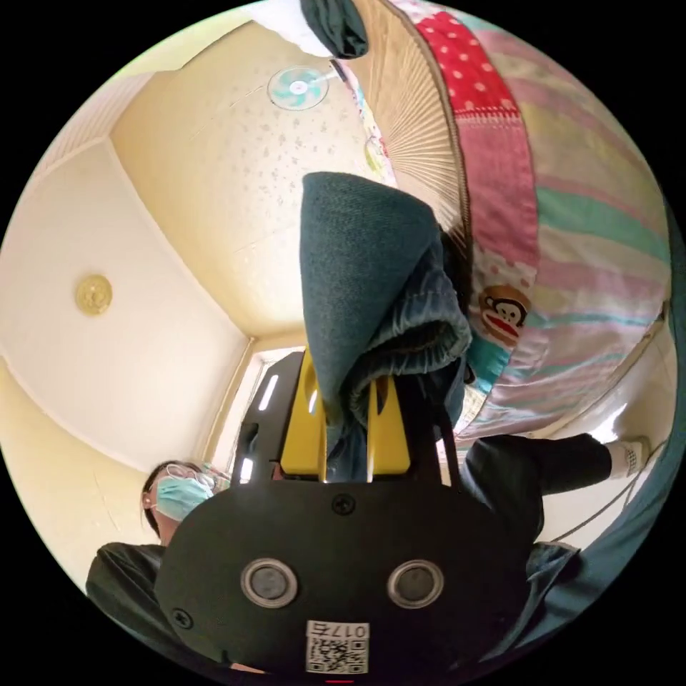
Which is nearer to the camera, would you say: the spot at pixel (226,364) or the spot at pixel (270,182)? the spot at pixel (270,182)
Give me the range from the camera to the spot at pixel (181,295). approximately 1.98 m
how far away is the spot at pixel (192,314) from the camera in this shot approximately 2.14 m
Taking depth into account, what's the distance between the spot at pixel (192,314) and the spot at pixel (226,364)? approximately 0.89 m
